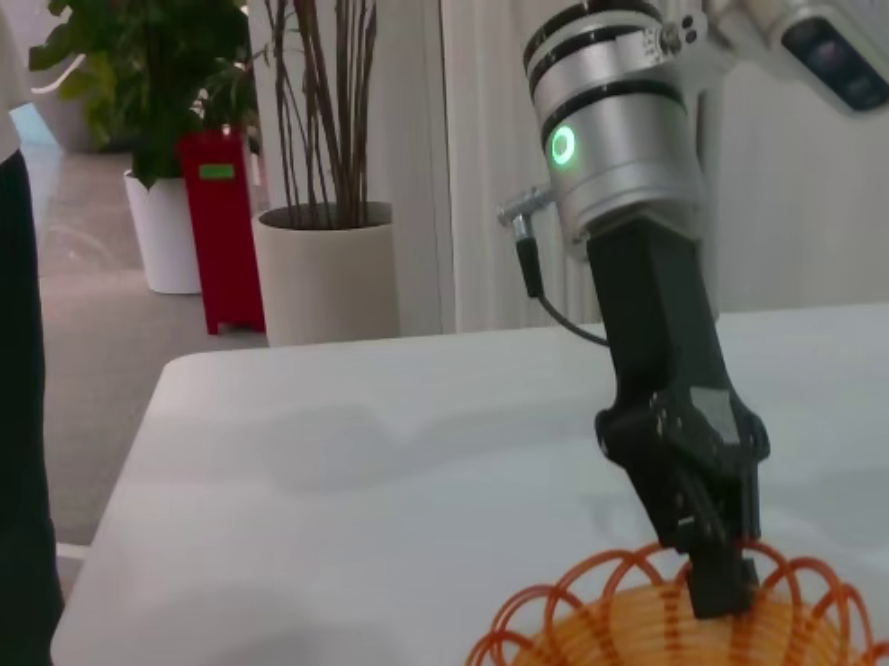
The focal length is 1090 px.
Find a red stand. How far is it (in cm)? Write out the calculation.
Position in the image: (215, 166)
Endpoints: (210, 131), (231, 322)
Span in the image = sqrt((231 - 210)**2 + (322 - 131)**2) = 192 px
Real span ~ 53.4 cm
Depth = focal length * real span / span in the image = 1090 * 53.4 / 192 = 303.2 cm
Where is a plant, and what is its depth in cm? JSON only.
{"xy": [323, 121], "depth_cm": 231.3}
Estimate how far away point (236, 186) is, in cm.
301.6
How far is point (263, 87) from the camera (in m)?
2.64
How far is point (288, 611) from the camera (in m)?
0.46
